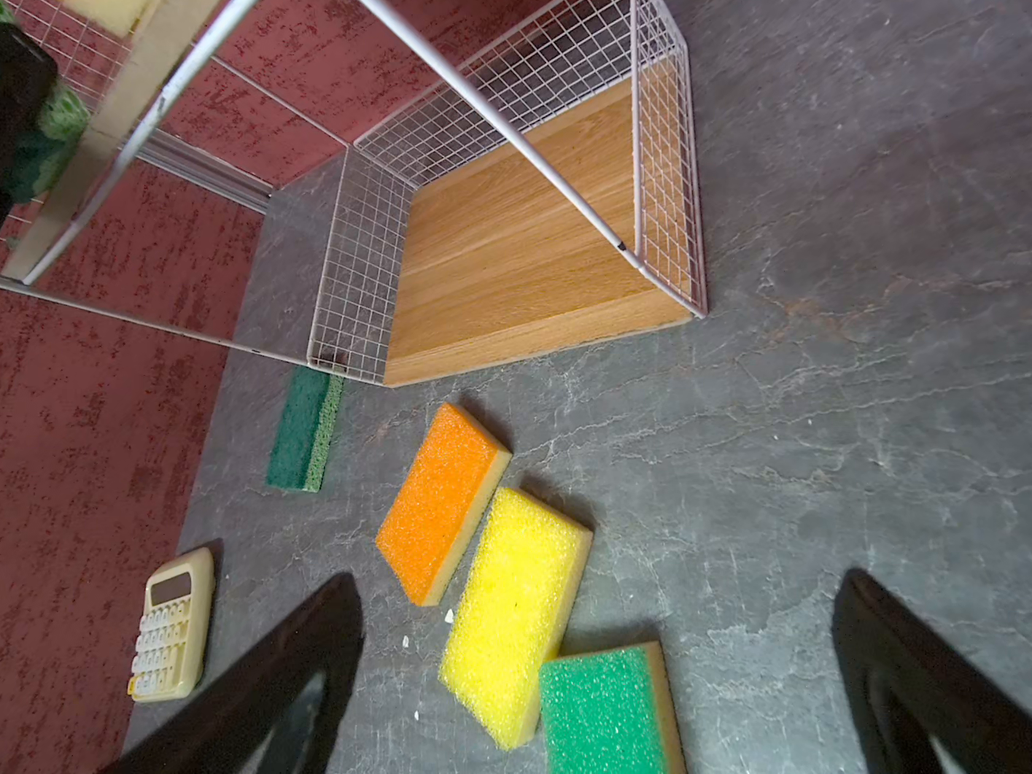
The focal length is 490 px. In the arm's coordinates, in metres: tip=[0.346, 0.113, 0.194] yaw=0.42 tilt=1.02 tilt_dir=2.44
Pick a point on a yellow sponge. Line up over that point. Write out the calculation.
Yellow sponge: at (532, 553)
Where the gripper would land: (807, 568)
Error right in the picture ≈ -0.150 m
Error up in the picture ≈ 0.007 m
Picture right, in the arm's axes = (cos(yaw), sin(yaw)) = (cos(0.42), sin(0.42)) = (0.913, 0.408)
Picture up, in the arm's axes = (-sin(yaw), cos(yaw)) = (-0.408, 0.913)
Move = error right * picture right + error up * picture up = -0.150 * (0.913, 0.408) + 0.007 * (-0.408, 0.913) = (-0.140, -0.055) m
New position = tip + move = (0.346, 0.113) + (-0.140, -0.055) = (0.206, 0.058) m
Length of the move = sqrt((-0.140)^2 + (-0.055)^2) = 0.150 m
Lined up before the move (within 0.02 m)? 0.150 >= 0.02, so no
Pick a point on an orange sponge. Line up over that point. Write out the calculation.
Orange sponge: at (459, 465)
Where the gripper would land: (807, 568)
Error right in the picture ≈ -0.218 m
Error up in the picture ≈ 0.061 m
Picture right, in the arm's axes = (cos(yaw), sin(yaw)) = (cos(0.42), sin(0.42)) = (0.913, 0.408)
Picture up, in the arm's axes = (-sin(yaw), cos(yaw)) = (-0.408, 0.913)
Move = error right * picture right + error up * picture up = -0.218 * (0.913, 0.408) + 0.061 * (-0.408, 0.913) = (-0.224, -0.033) m
New position = tip + move = (0.346, 0.113) + (-0.224, -0.033) = (0.122, 0.080) m
Length of the move = sqrt((-0.224)^2 + (-0.033)^2) = 0.226 m
Lined up before the move (within 0.02 m)? 0.226 >= 0.02, so no
